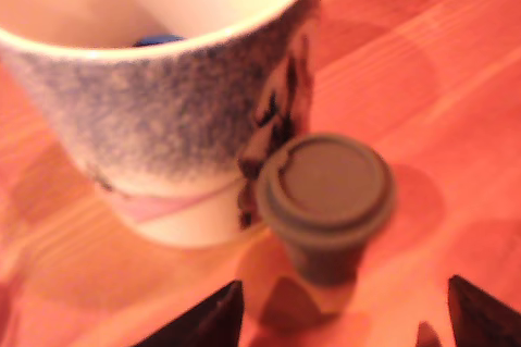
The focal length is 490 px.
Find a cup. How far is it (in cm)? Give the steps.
Pixel: (172, 125)
Endpoints: (20, 83), (312, 83)
Apparent span = 312 - 20 = 292 px
True span ≈ 7.0 cm
Depth = focal length · true span / apparent span = 490 · 7.0 / 292 = 11.7 cm
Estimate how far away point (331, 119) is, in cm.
19.8
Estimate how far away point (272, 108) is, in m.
0.123
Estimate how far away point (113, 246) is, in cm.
16.1
